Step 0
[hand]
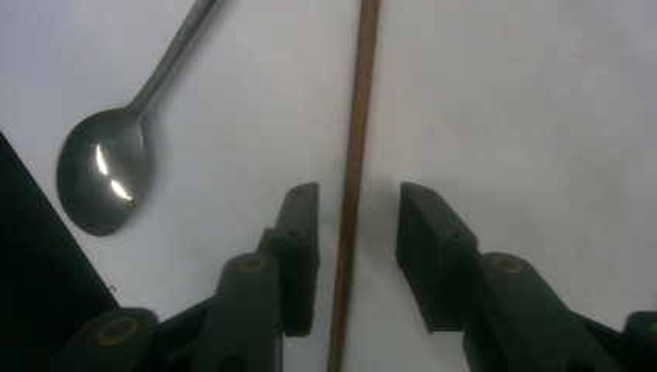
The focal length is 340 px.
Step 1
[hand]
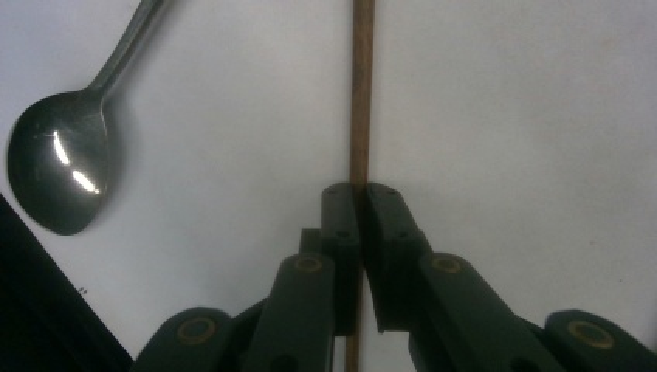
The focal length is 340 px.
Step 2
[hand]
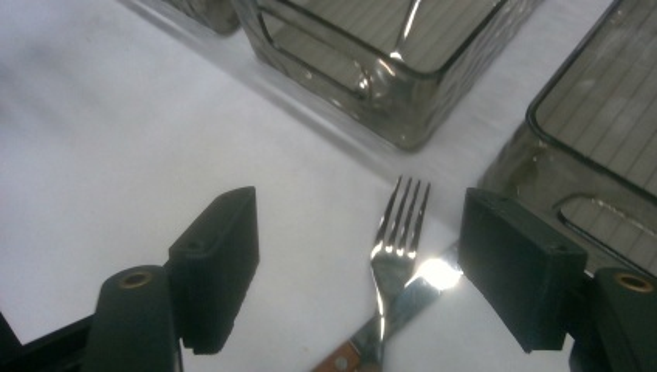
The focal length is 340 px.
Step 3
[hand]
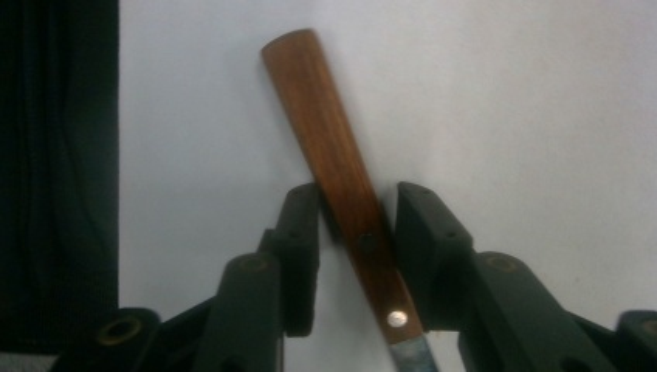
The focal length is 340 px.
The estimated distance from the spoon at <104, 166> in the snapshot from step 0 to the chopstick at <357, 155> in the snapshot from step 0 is 0.096 meters.
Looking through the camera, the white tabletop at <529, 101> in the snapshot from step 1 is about 0.101 meters away.
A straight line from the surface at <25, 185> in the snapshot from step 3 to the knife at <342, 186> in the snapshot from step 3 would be 0.105 meters long.
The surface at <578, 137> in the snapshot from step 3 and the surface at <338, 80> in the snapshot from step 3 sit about 0.077 meters from each other.
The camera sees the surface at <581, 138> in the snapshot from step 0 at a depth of 0.109 meters.
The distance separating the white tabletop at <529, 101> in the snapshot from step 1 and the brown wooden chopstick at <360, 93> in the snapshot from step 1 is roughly 0.051 meters.
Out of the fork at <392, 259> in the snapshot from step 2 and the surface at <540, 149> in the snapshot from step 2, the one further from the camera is the fork at <392, 259> in the snapshot from step 2.
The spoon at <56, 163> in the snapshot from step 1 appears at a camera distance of 0.112 meters.
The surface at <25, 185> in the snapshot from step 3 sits 0.110 meters from the camera.
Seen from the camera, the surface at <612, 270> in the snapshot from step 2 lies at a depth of 0.065 meters.
